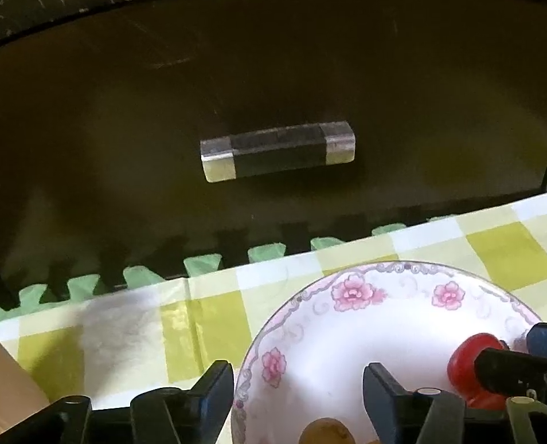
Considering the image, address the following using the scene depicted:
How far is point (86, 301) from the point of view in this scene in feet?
0.918

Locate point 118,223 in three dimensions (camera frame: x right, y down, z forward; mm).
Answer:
(-104, -1, 275)

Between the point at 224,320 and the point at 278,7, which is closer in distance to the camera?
the point at 278,7

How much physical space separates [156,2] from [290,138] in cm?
10.8

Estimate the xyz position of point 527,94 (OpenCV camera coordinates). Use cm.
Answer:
(17.5, -9.6, 25.6)

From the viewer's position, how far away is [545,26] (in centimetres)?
22.1

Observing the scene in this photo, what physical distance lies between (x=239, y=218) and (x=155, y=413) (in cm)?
20.7

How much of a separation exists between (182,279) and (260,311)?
6.1 cm

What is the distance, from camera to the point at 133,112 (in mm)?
230

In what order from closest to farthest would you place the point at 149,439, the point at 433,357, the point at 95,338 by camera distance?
the point at 149,439
the point at 433,357
the point at 95,338

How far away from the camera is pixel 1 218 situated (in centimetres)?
25.3

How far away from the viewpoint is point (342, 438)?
0.175 m

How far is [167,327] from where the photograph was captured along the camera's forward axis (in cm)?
26.1

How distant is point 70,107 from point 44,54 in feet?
0.117

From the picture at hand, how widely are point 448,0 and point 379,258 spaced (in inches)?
6.97

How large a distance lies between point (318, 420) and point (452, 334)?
0.329 ft

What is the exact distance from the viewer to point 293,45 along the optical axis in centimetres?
22.1

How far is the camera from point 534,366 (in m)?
0.129

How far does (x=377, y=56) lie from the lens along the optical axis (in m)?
0.231

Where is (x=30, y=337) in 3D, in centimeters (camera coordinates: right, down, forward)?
(-17.3, 7.5, 26.0)

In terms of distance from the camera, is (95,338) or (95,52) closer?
(95,52)

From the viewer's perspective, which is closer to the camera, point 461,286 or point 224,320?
point 461,286

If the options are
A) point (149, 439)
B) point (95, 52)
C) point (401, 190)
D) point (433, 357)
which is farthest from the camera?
point (401, 190)
